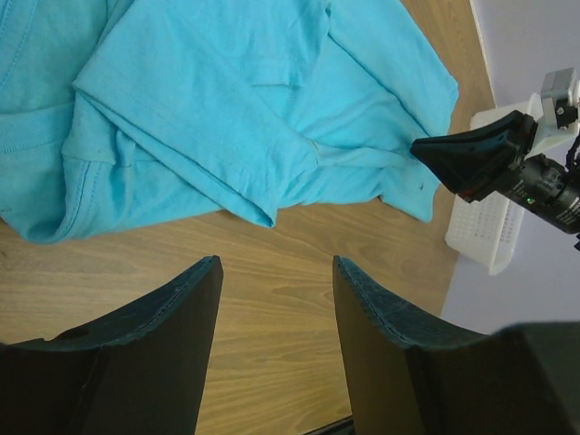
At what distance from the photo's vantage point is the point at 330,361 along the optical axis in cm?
47.5

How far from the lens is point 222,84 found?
24.1 cm

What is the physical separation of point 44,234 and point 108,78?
0.280 feet

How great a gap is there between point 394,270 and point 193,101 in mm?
447

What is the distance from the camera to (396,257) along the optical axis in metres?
0.573

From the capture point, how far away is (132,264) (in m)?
0.234

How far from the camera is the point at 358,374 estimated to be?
9.0 cm

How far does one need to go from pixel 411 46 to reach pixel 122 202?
40.7 cm

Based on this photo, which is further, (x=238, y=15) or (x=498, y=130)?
(x=498, y=130)

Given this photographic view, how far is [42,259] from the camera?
193mm

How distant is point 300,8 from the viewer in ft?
0.938

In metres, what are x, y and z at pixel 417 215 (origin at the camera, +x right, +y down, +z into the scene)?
(0.208, -0.003, 0.592)

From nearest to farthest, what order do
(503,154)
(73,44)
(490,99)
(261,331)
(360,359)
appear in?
(360,359)
(73,44)
(261,331)
(503,154)
(490,99)

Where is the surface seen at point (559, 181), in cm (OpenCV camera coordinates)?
(28.9, -3.9, 38.4)

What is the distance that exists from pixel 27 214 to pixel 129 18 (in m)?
0.114

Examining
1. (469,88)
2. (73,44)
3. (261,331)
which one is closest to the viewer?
(73,44)

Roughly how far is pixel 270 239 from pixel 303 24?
18.1 cm

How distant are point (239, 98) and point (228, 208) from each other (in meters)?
0.078

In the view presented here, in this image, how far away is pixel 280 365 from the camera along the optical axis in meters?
0.388

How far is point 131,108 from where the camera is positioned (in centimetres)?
19.9

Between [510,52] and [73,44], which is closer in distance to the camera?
[73,44]

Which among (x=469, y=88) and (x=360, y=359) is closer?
(x=360, y=359)

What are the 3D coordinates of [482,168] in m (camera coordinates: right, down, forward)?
(0.213, -0.054, 0.399)
